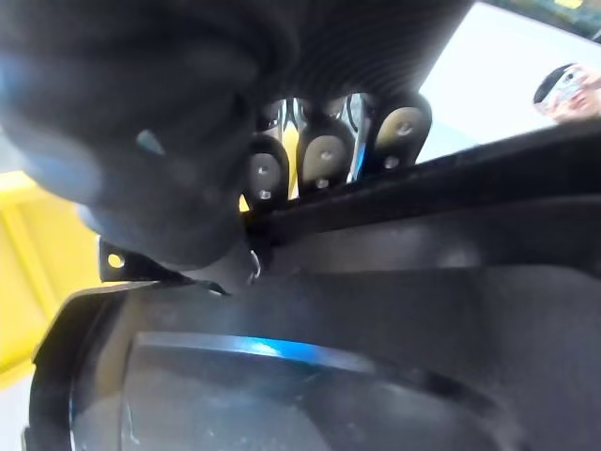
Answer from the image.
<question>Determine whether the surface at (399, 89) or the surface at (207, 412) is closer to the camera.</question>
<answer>The surface at (399, 89) is nearer the lens.</answer>
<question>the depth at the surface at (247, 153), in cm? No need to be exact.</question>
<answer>Maybe 8 cm.</answer>
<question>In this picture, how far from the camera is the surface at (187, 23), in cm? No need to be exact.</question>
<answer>Somewhere near 5 cm.</answer>
